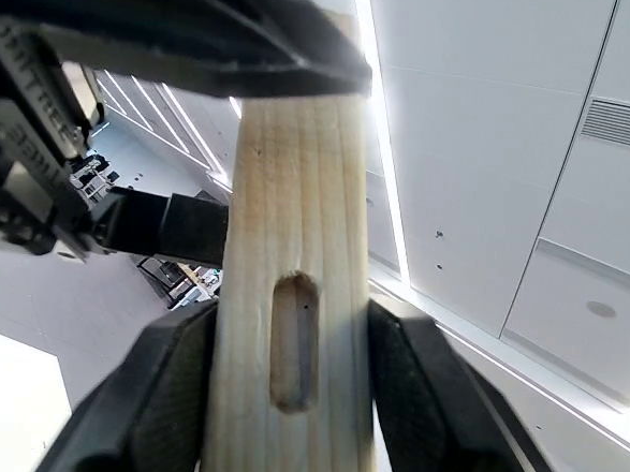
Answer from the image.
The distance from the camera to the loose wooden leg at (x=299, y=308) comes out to three inches.
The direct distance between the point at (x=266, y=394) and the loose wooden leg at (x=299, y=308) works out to one inch.
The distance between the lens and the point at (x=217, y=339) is three inches.
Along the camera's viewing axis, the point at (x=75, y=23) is three inches out.
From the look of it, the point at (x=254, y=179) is four inches from the camera.
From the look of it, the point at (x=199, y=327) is three inches from the camera.
